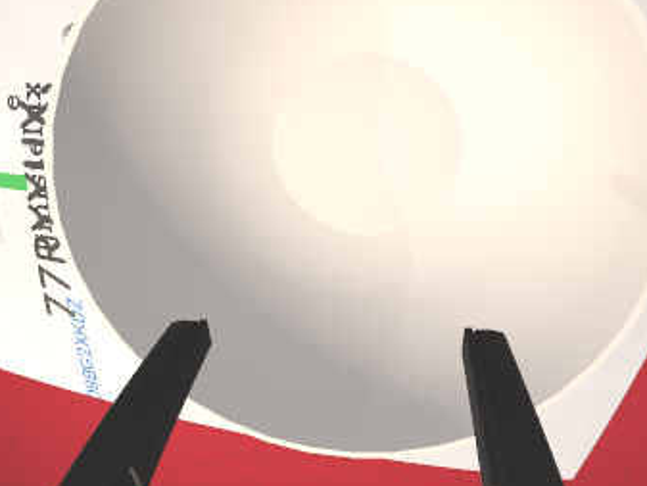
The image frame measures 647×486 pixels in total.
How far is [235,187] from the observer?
0.193m

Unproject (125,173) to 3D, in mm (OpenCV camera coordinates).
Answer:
(-66, -24, 162)

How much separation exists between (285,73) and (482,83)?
6.9cm

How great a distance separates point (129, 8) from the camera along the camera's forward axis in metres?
0.124

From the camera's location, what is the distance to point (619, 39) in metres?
0.104

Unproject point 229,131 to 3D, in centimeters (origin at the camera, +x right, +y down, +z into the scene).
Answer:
(-3.5, -4.1, 18.4)

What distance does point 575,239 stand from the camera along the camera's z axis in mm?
152

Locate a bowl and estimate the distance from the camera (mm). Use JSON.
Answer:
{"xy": [363, 148], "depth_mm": 185}

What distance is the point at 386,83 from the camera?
0.568 feet

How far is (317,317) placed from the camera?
19.8 cm

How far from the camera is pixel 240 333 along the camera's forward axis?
0.616 feet

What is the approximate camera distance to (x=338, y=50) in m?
0.170
